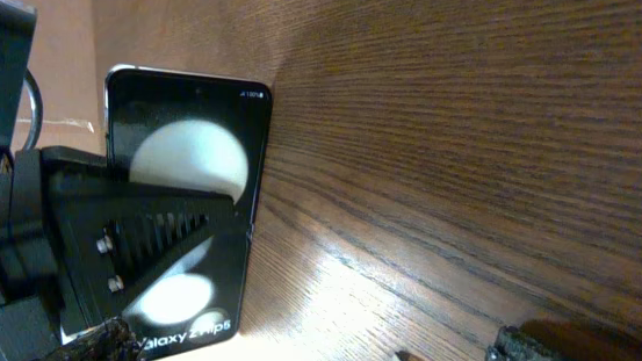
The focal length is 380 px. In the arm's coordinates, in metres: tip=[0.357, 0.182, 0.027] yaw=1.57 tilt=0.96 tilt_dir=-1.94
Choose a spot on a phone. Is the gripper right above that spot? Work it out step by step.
Phone: pixel (187, 118)
Where the gripper would land: (418, 305)
Error right in the picture ≈ -0.101 m
Error up in the picture ≈ 0.062 m
Picture right, in the arm's axes = (cos(yaw), sin(yaw)) = (cos(1.57), sin(1.57)) = (0.001, 1.000)
Picture up, in the arm's axes = (-sin(yaw), cos(yaw)) = (-1.000, 0.001)
Move = error right * picture right + error up * picture up = -0.101 * (0.001, 1.000) + 0.062 * (-1.000, 0.001) = (-0.062, -0.101) m
Goal = tip + move = (0.357, 0.182) + (-0.062, -0.101) = (0.295, 0.081) m
Length of the move = sqrt((-0.062)^2 + (-0.101)^2) = 0.119 m
Lined up (within 0.02 m)? 0.119 >= 0.02, so no
